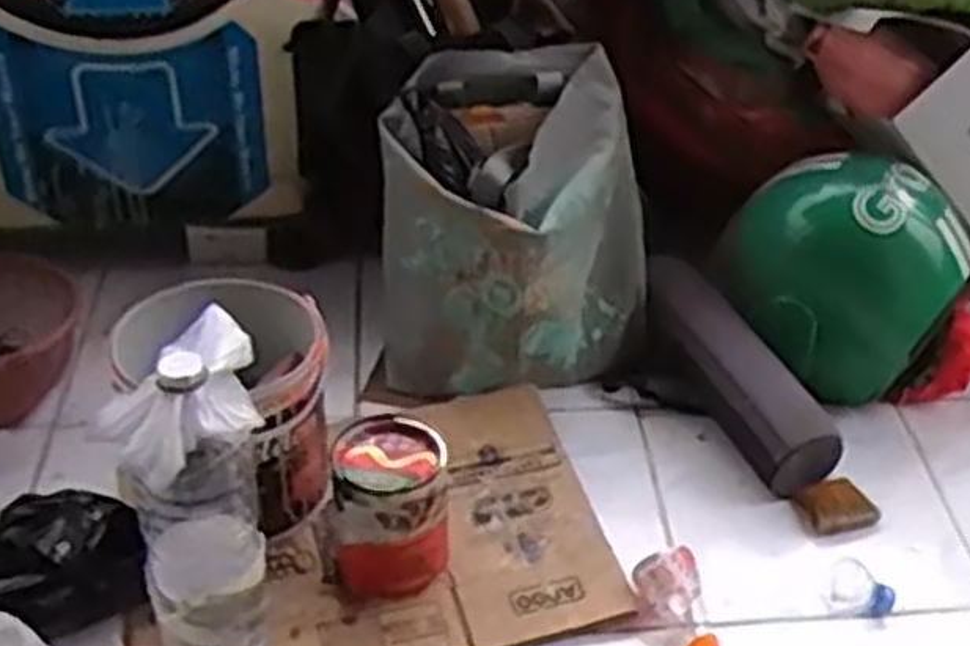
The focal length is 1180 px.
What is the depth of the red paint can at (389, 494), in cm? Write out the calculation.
Edge pixels: (390, 411), (392, 598)
Physical size ≈ 16.5 cm
Size in pixels = √((392 - 390)² + (598 - 411)²) = 187 px
Distance = focal length × physical size / size in pixels = 1180 × 16.5 / 187 = 104.1 cm
